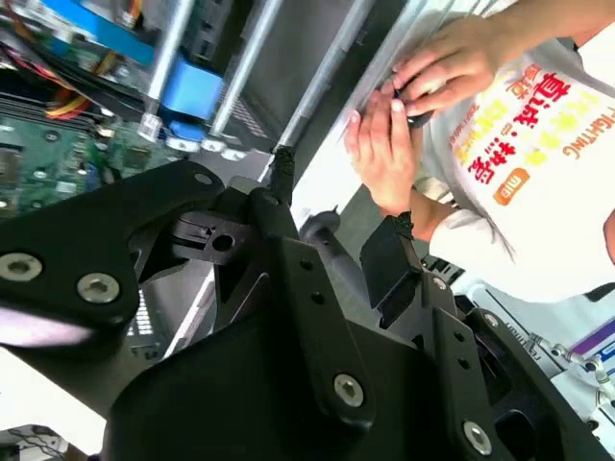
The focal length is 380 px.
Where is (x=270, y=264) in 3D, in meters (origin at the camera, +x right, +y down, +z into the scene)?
(-0.008, 0.008, 0.088)

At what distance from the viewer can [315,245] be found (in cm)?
61.3

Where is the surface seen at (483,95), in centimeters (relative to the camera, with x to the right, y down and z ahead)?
(31.9, -23.9, 67.8)

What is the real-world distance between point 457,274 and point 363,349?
3019 mm

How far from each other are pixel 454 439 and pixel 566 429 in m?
0.038

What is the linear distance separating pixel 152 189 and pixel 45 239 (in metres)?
0.028

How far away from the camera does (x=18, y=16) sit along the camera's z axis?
0.232 m

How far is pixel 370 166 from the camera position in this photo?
20.27 inches

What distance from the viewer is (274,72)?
0.960 ft

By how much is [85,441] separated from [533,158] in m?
0.716

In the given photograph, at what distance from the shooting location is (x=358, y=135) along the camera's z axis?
0.490 metres

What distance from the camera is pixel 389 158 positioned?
19.41 inches

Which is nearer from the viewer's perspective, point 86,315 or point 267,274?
point 86,315

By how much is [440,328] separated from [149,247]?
0.232 ft

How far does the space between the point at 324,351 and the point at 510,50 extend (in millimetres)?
542

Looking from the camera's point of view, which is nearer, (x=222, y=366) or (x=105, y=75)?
(x=222, y=366)

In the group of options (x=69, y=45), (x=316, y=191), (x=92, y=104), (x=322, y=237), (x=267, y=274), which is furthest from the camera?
(x=322, y=237)

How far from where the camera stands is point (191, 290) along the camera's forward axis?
0.360m

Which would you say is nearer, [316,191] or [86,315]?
[86,315]

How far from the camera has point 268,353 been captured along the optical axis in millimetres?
70

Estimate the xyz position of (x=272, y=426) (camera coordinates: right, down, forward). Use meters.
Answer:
(-0.005, 0.031, 0.059)

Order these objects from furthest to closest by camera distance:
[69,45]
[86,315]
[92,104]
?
1. [92,104]
2. [69,45]
3. [86,315]

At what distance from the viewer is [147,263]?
0.094 metres
